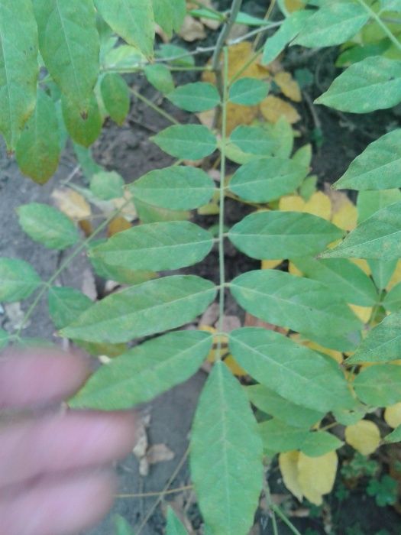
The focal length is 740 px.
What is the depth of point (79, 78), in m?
0.247
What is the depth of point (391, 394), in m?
0.297
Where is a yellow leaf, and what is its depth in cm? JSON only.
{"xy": [317, 475], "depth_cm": 35.8}
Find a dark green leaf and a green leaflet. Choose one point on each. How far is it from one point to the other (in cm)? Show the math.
Dark green leaf: at (225, 455), depth ≈ 25.2 cm
Green leaflet: at (144, 310), depth ≈ 27.0 cm
Gap across the image ≈ 5.6 cm
Depth gap = 27.0 − 25.2 = 1.8 cm
Distance = √(gap across the image² + depth gap²) = √(5.6² + 1.8²) = 5.9 cm
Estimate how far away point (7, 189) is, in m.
0.487
